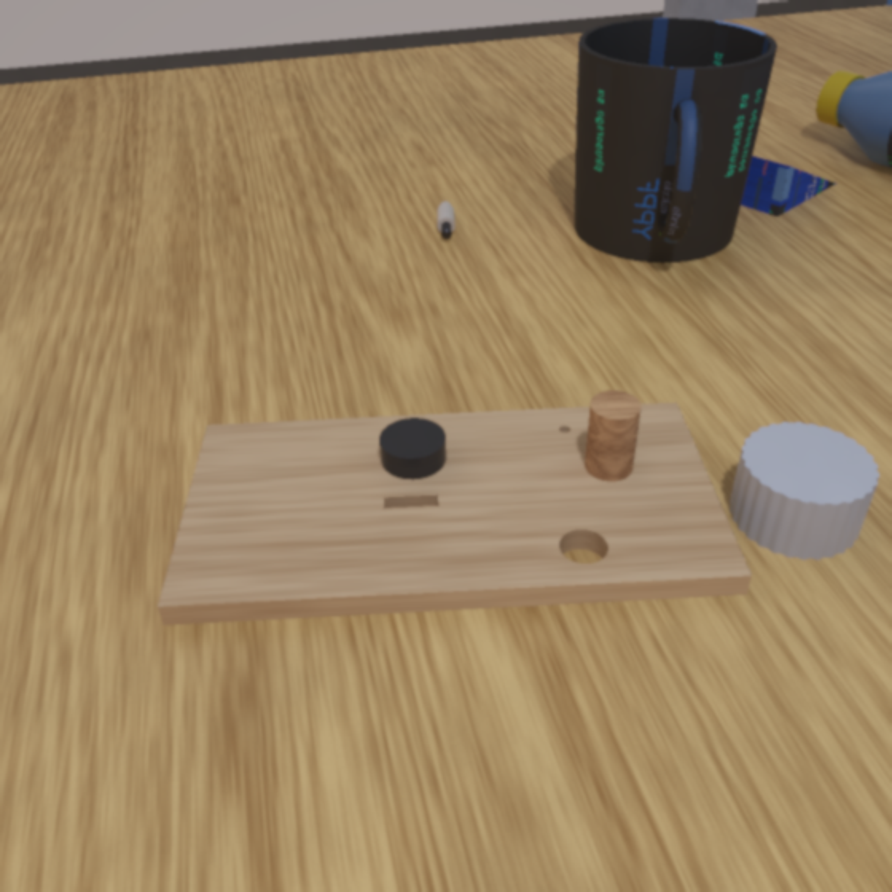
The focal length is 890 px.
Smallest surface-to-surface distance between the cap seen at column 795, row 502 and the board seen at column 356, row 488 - 5 millimetres
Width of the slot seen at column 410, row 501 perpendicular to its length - 5 millimetres
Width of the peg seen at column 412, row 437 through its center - 22 millimetres
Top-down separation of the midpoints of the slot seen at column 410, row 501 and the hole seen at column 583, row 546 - 57 millimetres
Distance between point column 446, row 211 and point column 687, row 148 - 138 millimetres
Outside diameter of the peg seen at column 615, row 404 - 16 millimetres
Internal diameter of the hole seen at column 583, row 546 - 15 millimetres
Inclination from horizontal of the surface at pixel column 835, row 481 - 0°
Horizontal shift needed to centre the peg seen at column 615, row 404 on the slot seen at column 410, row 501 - 68 millimetres
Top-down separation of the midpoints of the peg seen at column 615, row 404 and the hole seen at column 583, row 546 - 40 millimetres
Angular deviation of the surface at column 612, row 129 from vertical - 2°
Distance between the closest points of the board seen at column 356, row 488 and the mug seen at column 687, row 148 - 102 millimetres
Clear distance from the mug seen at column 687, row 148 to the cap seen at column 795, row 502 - 129 millimetres
